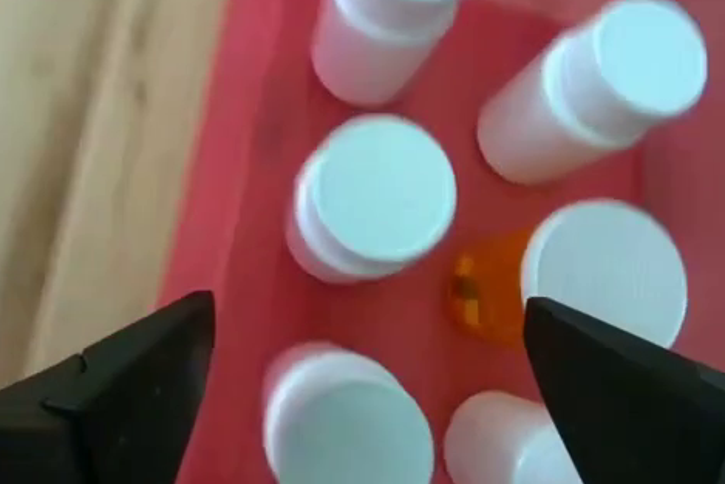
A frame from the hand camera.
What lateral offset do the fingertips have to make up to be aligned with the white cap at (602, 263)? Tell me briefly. Roughly 2.4 inches right.
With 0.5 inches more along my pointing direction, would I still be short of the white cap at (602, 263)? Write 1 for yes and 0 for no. 1
